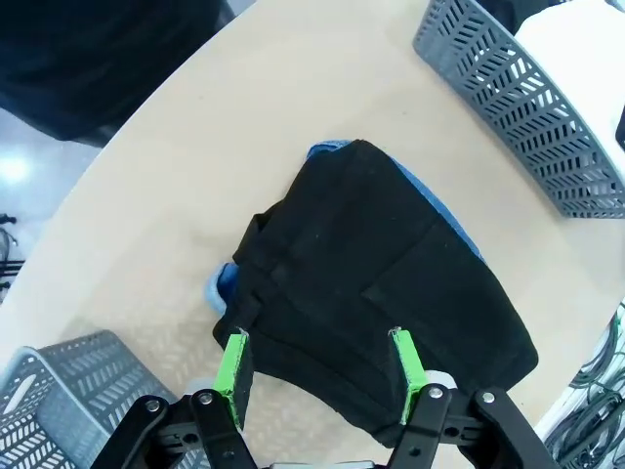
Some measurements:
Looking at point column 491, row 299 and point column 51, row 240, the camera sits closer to point column 491, row 299.
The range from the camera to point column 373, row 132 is 33.2 cm.
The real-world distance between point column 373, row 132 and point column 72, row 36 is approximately 32.5 cm.
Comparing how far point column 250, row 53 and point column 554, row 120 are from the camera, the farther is point column 250, row 53.
